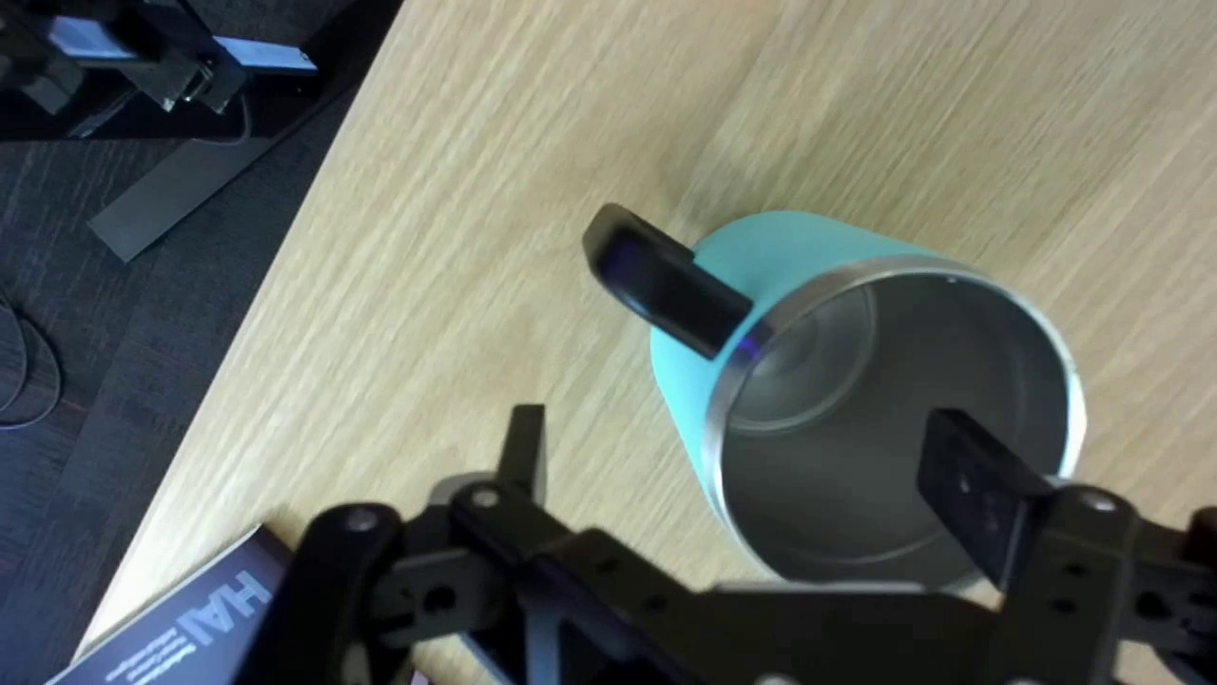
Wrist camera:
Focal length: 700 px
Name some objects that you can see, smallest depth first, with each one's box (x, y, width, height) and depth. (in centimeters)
- light blue mug: [584, 205, 502, 382], 27.3 cm
- dark blue book: [48, 526, 243, 159], 28.6 cm

